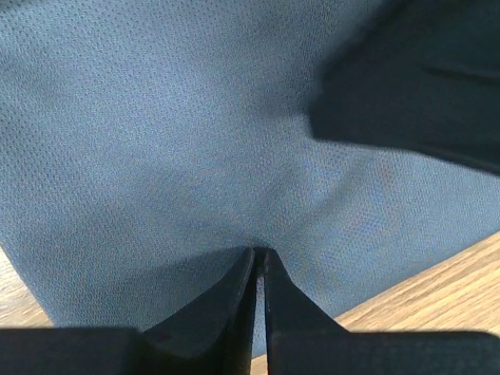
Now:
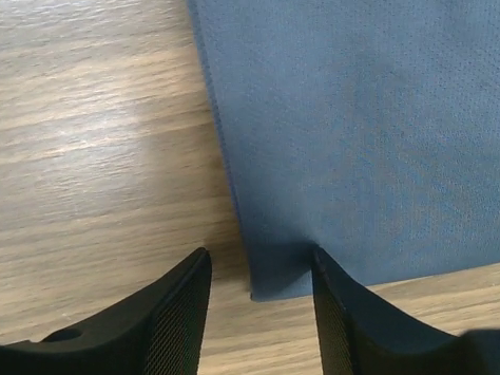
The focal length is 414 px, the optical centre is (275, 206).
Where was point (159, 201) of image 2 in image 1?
hidden
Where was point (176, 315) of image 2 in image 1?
on the gripper
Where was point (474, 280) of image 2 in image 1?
hidden
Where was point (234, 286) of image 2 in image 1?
out of view
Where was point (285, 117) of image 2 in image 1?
[118, 256]
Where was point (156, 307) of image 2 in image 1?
on the gripper
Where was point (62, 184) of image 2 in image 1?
out of view
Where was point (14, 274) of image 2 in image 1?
out of view
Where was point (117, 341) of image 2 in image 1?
on the gripper
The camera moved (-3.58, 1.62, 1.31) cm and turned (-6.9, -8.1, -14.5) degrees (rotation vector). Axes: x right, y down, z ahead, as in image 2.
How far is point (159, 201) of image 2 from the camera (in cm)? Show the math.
In image 1: hidden, so can't triangulate
Depth by eye ≈ 13.8 cm
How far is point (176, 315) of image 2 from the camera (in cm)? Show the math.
In image 1: it moves with the camera, so can't triangulate
Depth by eye ≈ 10.3 cm
